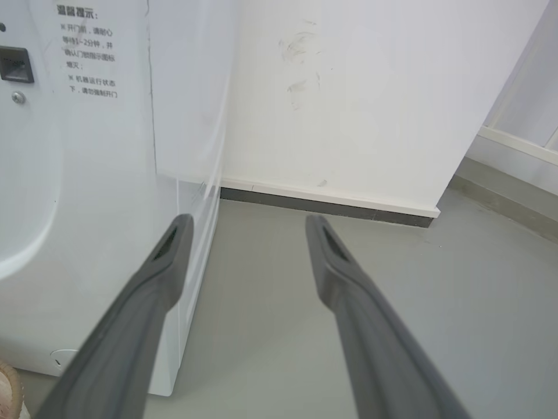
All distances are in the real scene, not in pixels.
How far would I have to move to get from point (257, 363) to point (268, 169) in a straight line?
About 549 mm.
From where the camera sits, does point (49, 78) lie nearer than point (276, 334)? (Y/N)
Y.
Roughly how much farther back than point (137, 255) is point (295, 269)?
About 499 mm.
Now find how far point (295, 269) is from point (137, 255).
About 538 mm.
